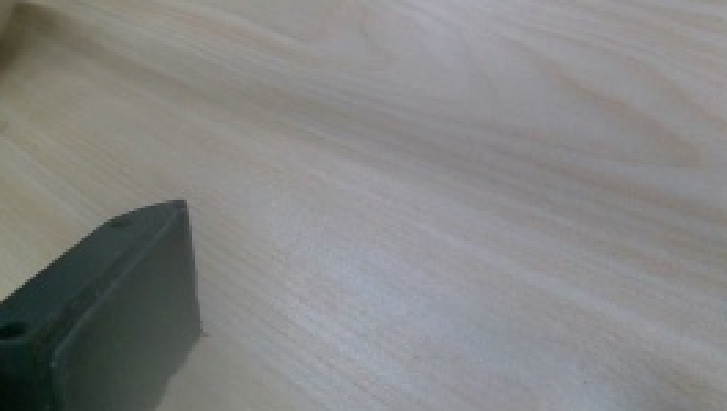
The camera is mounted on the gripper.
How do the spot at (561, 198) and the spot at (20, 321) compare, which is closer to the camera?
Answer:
The spot at (20, 321) is in front.
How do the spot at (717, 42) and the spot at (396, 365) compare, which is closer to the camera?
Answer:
The spot at (396, 365) is in front.
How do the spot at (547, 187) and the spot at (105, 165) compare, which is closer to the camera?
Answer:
The spot at (547, 187) is in front.
